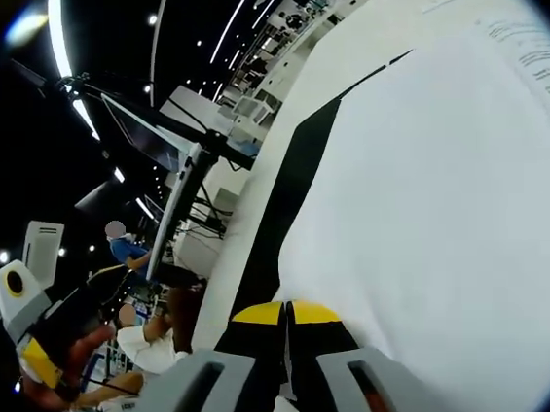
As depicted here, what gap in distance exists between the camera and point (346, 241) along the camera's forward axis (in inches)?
4.75

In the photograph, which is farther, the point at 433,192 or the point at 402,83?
the point at 402,83

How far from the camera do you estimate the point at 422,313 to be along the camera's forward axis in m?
0.06

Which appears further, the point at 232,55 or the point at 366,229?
the point at 232,55

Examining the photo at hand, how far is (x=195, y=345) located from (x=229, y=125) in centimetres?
422.9

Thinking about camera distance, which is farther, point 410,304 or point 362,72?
point 362,72

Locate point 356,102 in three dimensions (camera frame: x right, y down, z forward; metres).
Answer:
(0.085, -0.111, 0.186)

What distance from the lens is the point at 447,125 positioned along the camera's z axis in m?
0.08

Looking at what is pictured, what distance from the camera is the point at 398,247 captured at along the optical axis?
0.278ft

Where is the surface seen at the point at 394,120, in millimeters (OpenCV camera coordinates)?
(87, -65, 124)

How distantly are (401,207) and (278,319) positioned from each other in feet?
0.27

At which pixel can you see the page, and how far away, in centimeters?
[421,210], 8.1 centimeters

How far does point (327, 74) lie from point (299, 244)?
1.111 feet

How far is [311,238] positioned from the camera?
15.5 cm

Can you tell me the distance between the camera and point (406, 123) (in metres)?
0.11

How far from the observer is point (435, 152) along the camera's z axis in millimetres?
83

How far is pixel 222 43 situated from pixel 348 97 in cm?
565.3

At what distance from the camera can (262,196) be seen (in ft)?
1.01
